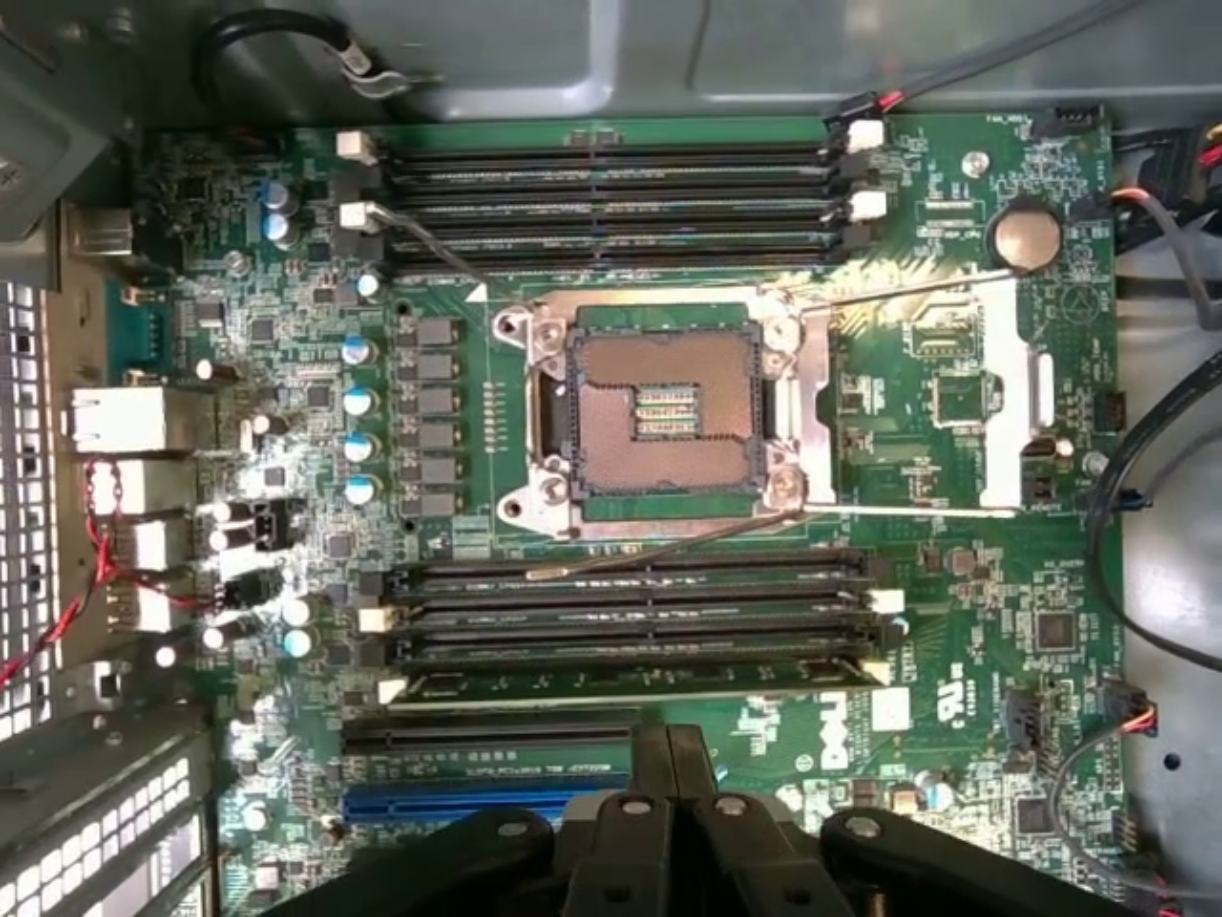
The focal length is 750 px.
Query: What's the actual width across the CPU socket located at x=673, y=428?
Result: ~8.6cm
